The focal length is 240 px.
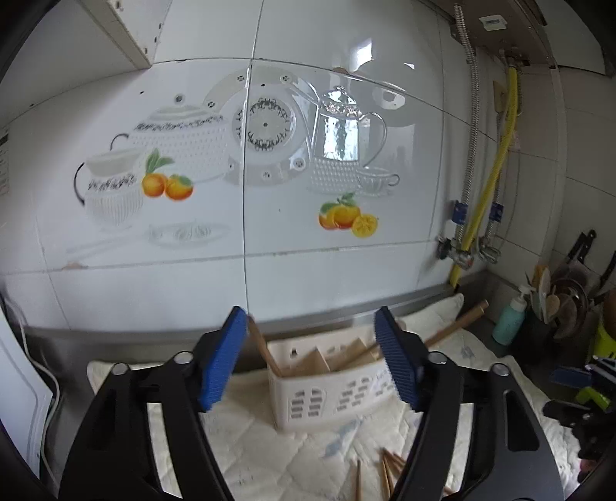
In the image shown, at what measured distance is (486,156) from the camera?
0.411 m

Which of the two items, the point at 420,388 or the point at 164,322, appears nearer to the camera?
the point at 420,388

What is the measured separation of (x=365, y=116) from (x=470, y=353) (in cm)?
51.7

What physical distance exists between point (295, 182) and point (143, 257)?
218mm

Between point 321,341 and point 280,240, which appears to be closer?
point 321,341

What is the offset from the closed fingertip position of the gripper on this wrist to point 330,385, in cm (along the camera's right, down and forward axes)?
(2.3, 11.6, 10.2)

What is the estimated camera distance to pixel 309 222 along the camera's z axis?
315mm

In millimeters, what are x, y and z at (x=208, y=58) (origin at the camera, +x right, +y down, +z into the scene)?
(-118, -221, 190)

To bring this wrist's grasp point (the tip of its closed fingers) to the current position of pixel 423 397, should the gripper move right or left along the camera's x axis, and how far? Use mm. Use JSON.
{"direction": "right", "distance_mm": 39}

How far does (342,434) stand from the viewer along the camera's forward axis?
26.7 centimetres

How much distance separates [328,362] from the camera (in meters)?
0.302

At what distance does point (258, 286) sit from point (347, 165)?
20.5 centimetres

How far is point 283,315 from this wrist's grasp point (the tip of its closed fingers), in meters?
0.238

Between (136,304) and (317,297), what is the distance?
275 mm

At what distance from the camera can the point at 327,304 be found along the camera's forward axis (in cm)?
38.0

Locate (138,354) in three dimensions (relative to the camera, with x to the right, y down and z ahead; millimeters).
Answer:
(-261, 159, 262)

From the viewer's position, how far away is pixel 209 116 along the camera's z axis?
0.725ft

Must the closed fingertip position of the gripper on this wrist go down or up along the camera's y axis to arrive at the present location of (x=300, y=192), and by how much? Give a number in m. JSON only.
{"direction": "up", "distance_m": 0.107}

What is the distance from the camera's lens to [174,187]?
236 mm

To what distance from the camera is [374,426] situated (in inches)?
10.91

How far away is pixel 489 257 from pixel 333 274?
383 mm

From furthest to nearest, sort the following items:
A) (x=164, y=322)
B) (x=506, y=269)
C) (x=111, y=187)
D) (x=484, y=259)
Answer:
(x=506, y=269) > (x=484, y=259) > (x=164, y=322) > (x=111, y=187)

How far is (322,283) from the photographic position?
0.360 metres

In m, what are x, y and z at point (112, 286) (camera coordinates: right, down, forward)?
(-0.272, 0.051, 0.239)

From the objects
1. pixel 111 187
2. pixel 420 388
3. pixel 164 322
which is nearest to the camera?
pixel 420 388

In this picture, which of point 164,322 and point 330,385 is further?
point 164,322

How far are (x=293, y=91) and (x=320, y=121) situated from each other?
5.2 centimetres
